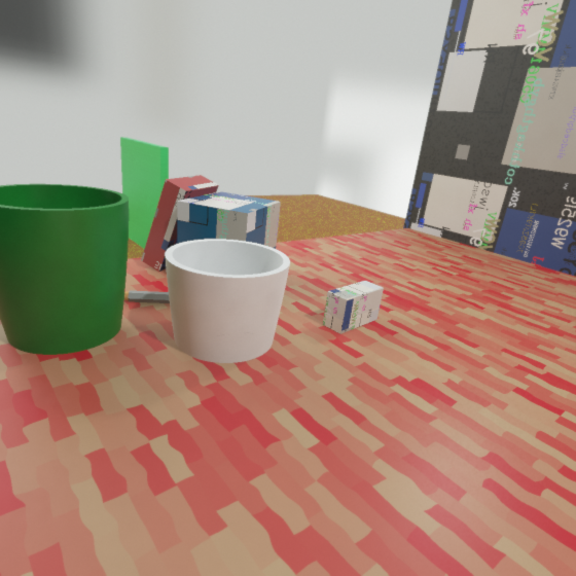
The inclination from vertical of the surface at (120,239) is 4 deg.
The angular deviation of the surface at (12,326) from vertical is 7 deg.
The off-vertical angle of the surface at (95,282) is 5 deg.
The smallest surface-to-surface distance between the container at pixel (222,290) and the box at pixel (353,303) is 5cm.
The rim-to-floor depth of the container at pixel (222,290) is 7cm.
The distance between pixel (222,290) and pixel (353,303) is 13cm.
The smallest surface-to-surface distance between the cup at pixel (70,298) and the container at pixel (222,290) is 3cm.
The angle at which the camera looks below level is 21 deg.
